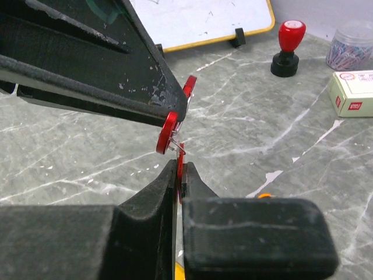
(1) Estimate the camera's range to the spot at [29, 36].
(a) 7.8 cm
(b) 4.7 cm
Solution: a
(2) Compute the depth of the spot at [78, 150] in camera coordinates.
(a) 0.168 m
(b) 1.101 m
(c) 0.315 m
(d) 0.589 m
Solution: c
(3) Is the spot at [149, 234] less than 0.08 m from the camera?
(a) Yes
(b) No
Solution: a
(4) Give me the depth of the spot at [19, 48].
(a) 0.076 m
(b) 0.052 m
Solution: a
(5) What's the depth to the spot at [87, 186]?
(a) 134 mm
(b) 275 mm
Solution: b
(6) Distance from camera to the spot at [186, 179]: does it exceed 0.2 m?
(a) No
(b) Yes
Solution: a
